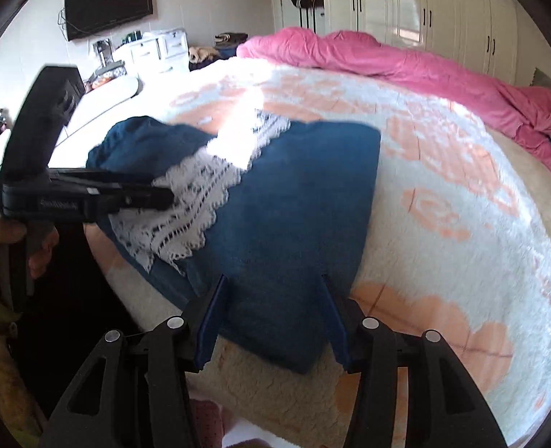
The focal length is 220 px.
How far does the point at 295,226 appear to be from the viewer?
0.144 meters

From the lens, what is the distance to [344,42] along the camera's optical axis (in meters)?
0.625

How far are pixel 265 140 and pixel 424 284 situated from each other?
0.186 metres

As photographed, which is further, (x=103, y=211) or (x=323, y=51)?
(x=323, y=51)

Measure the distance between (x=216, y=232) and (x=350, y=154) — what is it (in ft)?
0.435

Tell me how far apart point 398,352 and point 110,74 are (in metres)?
1.794

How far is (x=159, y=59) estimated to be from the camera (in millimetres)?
1157

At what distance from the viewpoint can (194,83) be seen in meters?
0.584

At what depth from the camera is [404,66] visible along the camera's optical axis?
1.729ft

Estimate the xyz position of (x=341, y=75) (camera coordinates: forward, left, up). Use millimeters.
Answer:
(577, -216, 479)

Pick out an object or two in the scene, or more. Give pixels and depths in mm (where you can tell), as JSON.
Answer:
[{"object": "wall television", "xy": [107, 9]}, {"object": "pants", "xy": [303, 204], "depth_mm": 154}, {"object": "lace", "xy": [188, 204]}]

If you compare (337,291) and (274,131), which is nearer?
(337,291)

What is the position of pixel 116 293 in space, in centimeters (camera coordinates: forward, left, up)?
(15.1, 13.9, -6.1)

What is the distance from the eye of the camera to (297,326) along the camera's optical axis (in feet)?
0.351

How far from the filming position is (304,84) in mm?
466

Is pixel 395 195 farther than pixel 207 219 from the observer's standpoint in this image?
Yes

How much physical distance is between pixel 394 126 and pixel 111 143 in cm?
42.2

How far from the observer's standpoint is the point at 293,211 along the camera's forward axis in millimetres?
151
